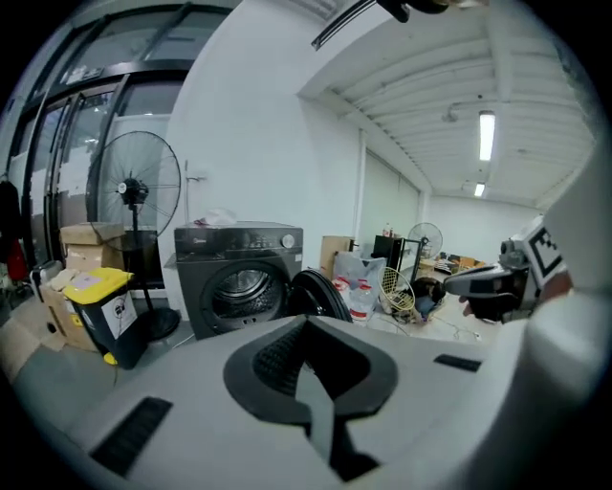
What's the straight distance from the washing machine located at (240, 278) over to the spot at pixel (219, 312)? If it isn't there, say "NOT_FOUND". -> About 0.40 meters
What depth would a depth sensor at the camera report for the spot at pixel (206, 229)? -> About 0.51 meters
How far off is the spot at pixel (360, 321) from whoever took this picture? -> About 1.38 meters
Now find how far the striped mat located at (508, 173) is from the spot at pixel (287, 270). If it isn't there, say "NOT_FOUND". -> NOT_FOUND
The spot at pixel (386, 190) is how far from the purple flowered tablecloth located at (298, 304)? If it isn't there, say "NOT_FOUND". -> NOT_FOUND
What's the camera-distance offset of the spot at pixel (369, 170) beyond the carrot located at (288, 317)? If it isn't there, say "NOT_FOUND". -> NOT_FOUND
